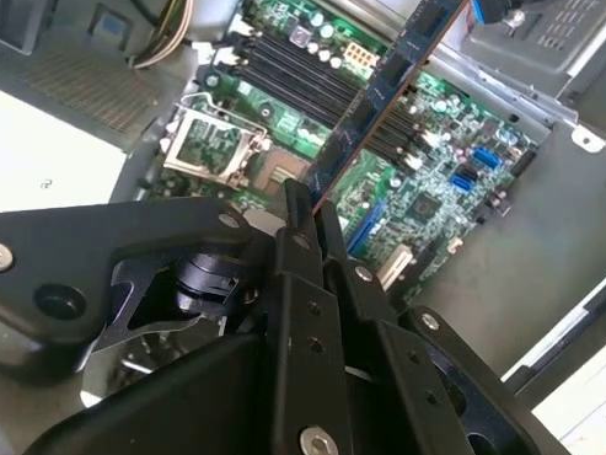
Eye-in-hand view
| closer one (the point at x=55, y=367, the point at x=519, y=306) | point at x=55, y=367 |
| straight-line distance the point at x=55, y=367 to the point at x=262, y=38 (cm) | 29.5 |
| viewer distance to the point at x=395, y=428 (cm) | 7.7 |
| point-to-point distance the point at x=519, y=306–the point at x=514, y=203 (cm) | 8.8 |
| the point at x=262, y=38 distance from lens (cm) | 32.2 |
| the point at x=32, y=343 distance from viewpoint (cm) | 6.2 |
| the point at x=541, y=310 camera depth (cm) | 30.7 |
